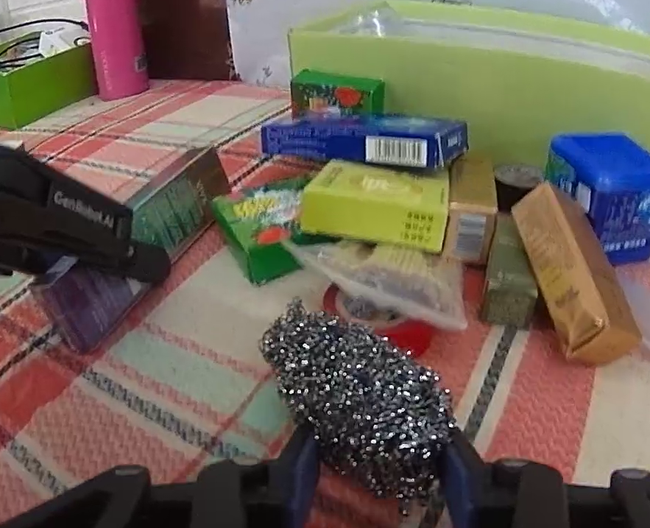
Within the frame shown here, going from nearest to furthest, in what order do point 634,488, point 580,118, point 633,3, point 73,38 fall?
1. point 634,488
2. point 580,118
3. point 633,3
4. point 73,38

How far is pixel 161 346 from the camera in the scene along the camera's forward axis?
0.24 metres

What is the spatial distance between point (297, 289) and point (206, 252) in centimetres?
6.6

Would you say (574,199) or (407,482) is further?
(574,199)

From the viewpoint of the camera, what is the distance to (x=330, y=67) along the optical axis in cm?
35.5

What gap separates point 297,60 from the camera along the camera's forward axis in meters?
0.37

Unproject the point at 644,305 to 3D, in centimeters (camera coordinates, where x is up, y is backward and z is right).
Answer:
(-1.9, -24.0, 15.9)

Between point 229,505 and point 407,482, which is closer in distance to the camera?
point 229,505

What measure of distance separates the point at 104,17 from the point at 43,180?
0.52 metres

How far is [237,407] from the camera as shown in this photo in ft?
0.68

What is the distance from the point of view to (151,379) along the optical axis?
225mm

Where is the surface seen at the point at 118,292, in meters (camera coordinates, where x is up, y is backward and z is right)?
(-0.012, -0.236, -0.094)

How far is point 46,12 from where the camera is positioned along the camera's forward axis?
2.418 feet

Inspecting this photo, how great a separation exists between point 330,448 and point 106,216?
0.373 ft

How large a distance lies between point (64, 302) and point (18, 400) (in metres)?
0.05

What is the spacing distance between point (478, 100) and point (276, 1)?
303 millimetres

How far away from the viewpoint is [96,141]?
0.47 m

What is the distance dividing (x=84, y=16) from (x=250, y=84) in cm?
34.8

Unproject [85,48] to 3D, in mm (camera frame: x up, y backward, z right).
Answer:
(268, -597, -300)

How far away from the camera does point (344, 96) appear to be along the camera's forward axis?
0.34 m

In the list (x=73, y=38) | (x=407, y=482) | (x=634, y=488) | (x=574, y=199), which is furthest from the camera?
(x=73, y=38)

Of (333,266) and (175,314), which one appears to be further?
(175,314)

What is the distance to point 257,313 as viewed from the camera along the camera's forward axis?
10.09 inches
